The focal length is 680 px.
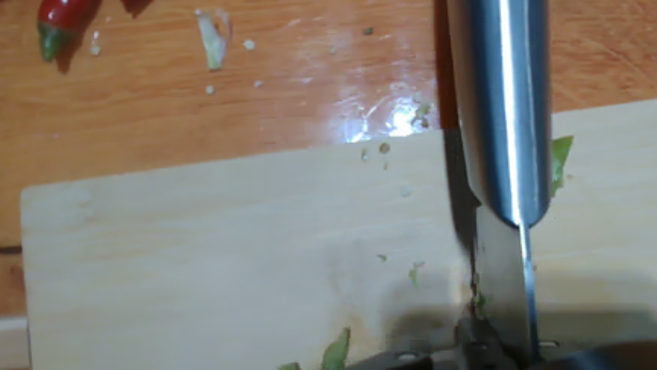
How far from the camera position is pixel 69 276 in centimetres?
26.2

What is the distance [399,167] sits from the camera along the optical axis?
0.25m

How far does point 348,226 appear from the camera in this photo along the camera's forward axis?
0.25 meters

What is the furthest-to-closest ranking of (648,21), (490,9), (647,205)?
(648,21), (647,205), (490,9)

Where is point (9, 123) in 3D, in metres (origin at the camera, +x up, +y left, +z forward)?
(0.025, 0.129, 0.288)

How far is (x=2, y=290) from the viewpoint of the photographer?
0.930 feet

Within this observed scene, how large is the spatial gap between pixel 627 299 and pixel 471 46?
13.0 centimetres

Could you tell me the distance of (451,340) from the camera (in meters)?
0.24

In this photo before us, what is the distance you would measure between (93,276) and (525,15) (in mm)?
184

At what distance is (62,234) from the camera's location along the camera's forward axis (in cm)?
26.3

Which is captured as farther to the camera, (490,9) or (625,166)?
(625,166)

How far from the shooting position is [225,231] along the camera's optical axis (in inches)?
10.10

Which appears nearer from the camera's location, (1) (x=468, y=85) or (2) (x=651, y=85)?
(1) (x=468, y=85)

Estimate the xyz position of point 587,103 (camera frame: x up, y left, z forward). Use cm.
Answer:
(3.2, -10.1, 26.3)

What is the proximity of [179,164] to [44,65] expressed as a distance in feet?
0.23

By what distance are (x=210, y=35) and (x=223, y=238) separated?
8.4 cm

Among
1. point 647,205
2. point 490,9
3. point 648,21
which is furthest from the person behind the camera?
point 648,21

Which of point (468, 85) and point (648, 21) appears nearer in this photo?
point (468, 85)

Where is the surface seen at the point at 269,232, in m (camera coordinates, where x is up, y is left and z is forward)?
(-0.018, 0.022, 0.255)

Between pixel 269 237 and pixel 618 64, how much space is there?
15.1cm

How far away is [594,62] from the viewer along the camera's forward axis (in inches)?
10.37

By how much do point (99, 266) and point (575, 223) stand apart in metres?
0.17

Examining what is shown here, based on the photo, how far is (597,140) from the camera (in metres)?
0.24
